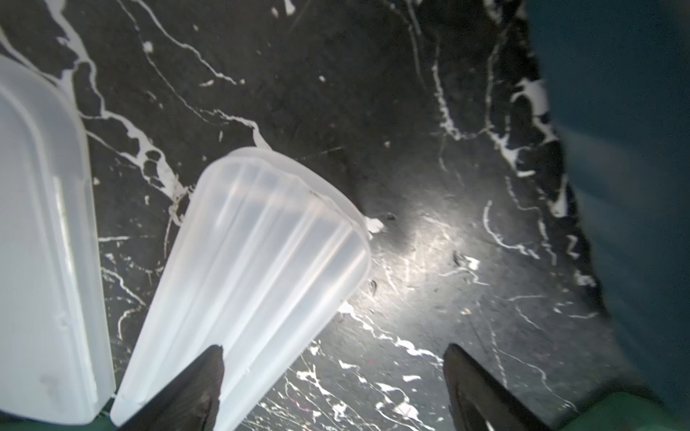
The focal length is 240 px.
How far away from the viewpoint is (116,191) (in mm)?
108

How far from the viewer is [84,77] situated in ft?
0.294

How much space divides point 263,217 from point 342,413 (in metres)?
0.154

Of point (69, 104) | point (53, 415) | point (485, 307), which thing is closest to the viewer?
point (69, 104)

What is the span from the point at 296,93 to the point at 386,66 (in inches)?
1.37

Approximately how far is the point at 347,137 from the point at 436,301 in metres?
0.094

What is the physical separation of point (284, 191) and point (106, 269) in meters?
0.111

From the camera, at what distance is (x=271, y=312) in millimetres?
135

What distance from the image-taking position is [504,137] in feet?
0.326

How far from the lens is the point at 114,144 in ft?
0.328

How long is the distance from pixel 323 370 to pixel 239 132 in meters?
0.143

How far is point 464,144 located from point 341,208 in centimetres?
5.7

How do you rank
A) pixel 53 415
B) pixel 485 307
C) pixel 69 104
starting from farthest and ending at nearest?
1. pixel 53 415
2. pixel 485 307
3. pixel 69 104

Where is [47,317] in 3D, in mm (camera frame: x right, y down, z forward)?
(-154, 49, 117)

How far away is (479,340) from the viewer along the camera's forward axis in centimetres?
14.4

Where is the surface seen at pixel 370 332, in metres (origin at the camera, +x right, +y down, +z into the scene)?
(0.015, 0.064, 0.143)

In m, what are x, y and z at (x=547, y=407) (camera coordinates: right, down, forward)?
(0.136, 0.121, 0.168)

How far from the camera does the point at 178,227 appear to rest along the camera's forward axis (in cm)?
11.6

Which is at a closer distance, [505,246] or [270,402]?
[505,246]

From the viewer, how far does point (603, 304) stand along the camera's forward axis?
13.3 cm

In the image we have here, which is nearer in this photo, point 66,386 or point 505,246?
point 505,246

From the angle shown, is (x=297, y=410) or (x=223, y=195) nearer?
(x=223, y=195)

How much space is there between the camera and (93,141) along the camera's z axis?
0.099 m
